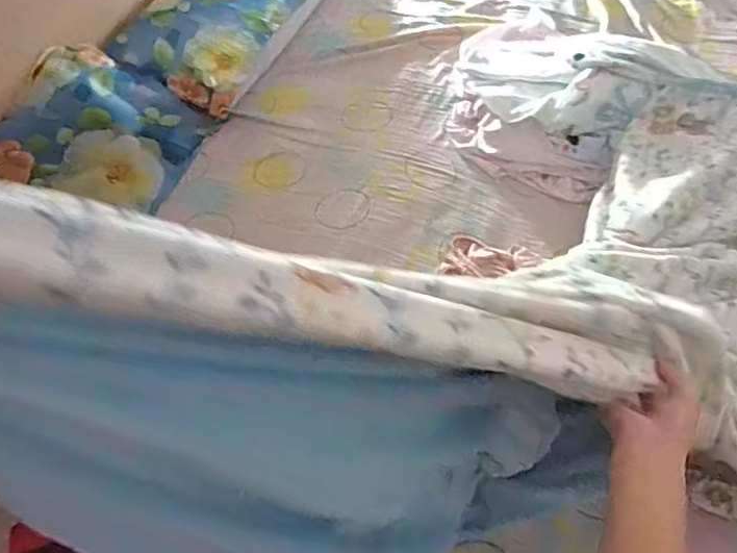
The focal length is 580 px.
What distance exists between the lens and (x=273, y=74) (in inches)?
55.33

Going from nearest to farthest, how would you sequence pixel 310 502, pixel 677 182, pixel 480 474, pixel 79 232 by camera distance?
pixel 79 232
pixel 310 502
pixel 480 474
pixel 677 182

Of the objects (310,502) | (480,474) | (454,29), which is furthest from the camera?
(454,29)

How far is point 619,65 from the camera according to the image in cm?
117.2

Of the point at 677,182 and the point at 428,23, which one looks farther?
the point at 428,23

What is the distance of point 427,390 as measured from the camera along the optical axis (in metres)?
0.691

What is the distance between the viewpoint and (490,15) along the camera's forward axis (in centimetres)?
151.2

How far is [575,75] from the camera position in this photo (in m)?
1.193

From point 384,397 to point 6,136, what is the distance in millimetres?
949

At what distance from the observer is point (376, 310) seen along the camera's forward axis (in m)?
0.391

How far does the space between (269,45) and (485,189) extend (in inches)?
25.43

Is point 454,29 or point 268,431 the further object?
point 454,29

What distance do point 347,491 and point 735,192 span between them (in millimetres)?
849

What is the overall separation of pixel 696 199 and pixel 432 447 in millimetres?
661

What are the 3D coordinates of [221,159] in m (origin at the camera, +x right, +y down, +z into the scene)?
(-0.342, -0.270, 1.302)

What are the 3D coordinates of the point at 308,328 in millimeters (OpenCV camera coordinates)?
(-38, 31, 359)

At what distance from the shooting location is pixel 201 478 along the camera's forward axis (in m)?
0.612

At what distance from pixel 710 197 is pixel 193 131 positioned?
1.053 metres

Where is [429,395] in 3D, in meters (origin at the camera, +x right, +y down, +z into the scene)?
(0.069, 0.136, 0.692)

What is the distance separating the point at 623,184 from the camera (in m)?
1.049

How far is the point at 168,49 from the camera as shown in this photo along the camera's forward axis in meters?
1.350

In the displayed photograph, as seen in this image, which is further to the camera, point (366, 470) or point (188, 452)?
point (366, 470)

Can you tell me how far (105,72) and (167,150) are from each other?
23.5 centimetres
